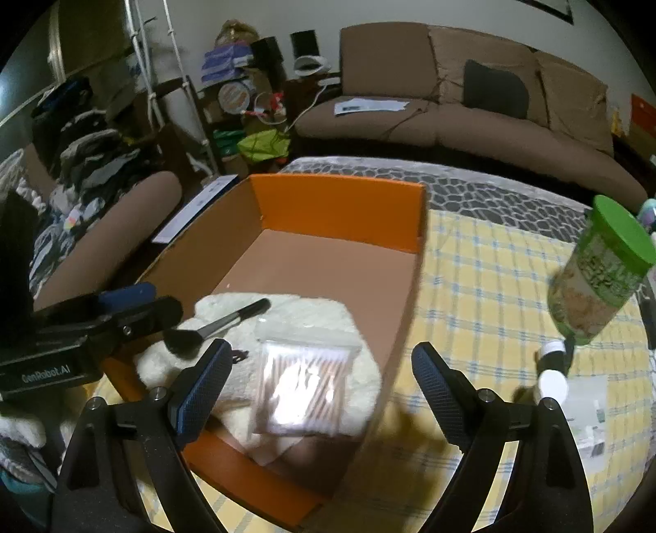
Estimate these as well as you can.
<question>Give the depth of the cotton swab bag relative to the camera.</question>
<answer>about 16 centimeters</answer>
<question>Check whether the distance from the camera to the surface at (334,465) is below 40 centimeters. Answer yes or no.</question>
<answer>yes</answer>
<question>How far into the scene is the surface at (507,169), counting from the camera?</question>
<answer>about 70 centimeters</answer>
